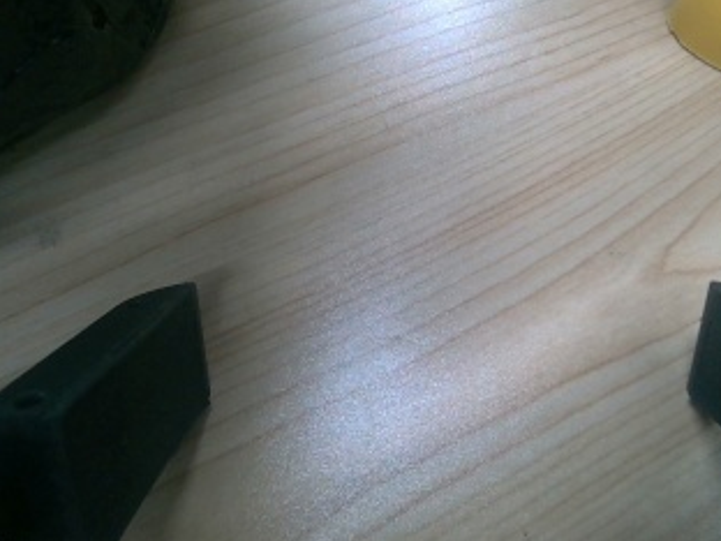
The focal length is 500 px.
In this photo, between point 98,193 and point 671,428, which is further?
point 98,193

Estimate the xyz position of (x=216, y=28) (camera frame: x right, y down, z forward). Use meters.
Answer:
(-0.040, -0.068, 0.143)

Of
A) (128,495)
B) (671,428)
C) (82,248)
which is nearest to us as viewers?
(128,495)

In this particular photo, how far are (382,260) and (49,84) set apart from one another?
7.7 centimetres

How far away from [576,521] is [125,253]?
105 millimetres

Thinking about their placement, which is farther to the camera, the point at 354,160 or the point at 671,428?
the point at 354,160

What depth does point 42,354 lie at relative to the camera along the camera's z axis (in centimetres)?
10.3

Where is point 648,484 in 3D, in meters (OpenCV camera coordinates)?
(0.053, 0.039, 0.088)

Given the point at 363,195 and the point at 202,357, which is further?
the point at 363,195

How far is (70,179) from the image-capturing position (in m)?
0.122

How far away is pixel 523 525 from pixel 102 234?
0.105 m

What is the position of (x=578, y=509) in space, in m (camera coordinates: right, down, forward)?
(0.039, 0.043, 0.087)

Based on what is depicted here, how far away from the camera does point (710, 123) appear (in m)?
0.122

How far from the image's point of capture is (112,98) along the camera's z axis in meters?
0.132

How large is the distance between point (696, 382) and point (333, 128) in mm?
99

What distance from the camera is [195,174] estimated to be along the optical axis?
122 millimetres

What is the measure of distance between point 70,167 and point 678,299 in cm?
14.1

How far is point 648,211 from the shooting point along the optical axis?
0.112 m

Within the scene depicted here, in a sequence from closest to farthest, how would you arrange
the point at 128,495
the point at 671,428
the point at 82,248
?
1. the point at 128,495
2. the point at 671,428
3. the point at 82,248

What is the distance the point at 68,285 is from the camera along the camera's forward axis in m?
0.110

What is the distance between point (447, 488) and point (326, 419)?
0.026 m

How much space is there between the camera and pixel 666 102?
0.412ft

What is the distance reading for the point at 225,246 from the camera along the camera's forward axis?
0.113 m
